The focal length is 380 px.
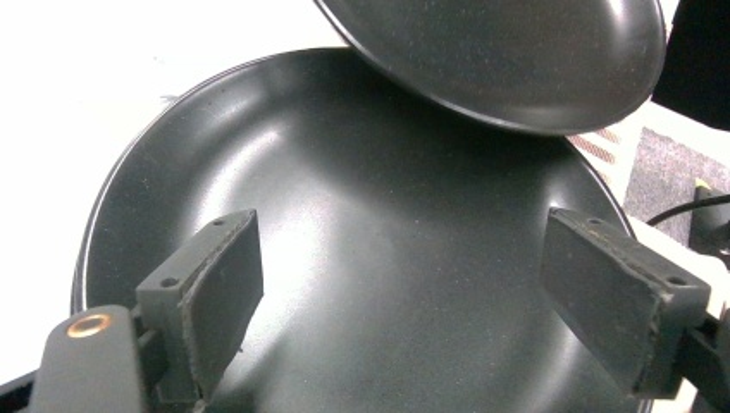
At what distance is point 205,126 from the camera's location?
0.544 feet

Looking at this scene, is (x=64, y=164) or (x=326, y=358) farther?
(x=64, y=164)

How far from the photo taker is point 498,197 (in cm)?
18.1

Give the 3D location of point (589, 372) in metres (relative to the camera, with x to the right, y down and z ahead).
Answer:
(0.080, 0.059, 0.132)

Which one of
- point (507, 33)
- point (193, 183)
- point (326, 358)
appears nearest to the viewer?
point (326, 358)

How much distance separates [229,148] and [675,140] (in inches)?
69.07

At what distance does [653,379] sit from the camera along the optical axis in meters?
0.067

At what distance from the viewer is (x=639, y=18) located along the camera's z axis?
0.724 feet

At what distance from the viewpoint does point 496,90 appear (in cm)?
18.4

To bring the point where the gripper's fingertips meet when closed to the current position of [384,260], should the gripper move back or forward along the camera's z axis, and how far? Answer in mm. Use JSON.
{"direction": "forward", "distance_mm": 43}

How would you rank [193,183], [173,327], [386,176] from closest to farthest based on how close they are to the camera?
1. [173,327]
2. [193,183]
3. [386,176]

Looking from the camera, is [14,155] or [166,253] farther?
[14,155]

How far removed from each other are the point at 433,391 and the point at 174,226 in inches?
4.48

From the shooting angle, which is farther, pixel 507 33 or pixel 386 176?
pixel 507 33

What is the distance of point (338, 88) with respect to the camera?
7.71 inches

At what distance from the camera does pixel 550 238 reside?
9.5 cm

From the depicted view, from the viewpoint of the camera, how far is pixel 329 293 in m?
0.144

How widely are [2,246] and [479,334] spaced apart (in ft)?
0.637

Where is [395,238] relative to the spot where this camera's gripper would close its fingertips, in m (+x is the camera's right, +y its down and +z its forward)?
(0.003, 0.006, 0.049)

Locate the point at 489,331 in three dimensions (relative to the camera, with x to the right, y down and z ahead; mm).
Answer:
(49, 49, 146)

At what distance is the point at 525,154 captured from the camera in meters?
0.189

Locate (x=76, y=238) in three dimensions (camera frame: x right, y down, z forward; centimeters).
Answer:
(-12.3, 1.3, 15.7)

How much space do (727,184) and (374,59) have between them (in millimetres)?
1705

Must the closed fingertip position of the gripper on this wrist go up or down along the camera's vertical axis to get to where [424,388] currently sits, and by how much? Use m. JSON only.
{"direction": "down", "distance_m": 0.056}

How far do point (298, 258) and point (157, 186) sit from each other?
0.062 metres

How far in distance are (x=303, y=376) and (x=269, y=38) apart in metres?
0.218

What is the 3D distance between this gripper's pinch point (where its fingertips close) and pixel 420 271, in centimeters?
4.9
